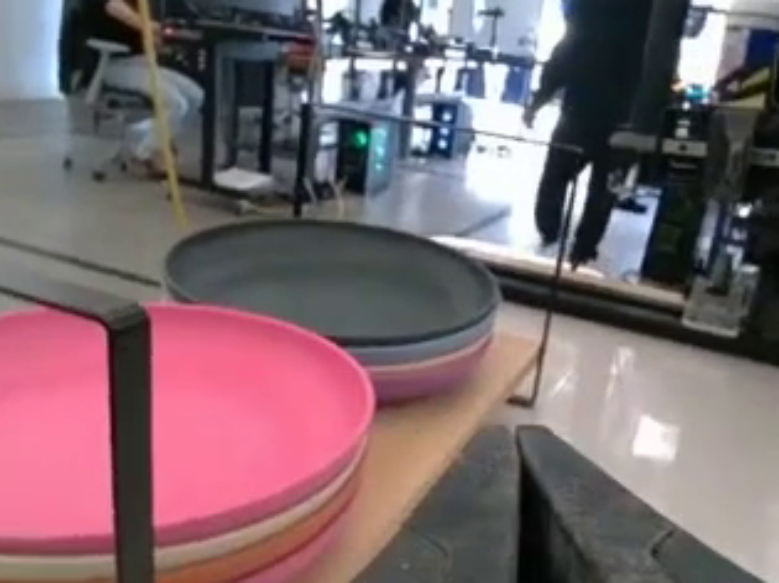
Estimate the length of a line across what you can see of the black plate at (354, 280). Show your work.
Actual span: about 19.1 cm
Edge pixels: (169, 254), (494, 308)
Span in pixels = sqrt((494 - 169)^2 + (308 - 254)^2) = 329 px
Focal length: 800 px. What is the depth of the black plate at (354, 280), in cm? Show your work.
Depth = focal length * actual span / span in pixels = 800 * 19.1 / 329 = 46.4 cm
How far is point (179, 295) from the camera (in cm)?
43.2
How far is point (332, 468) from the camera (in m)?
0.256
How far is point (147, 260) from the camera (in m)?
3.140
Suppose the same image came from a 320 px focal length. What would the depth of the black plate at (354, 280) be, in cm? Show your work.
Depth = focal length * actual span / span in pixels = 320 * 19.1 / 329 = 18.6 cm
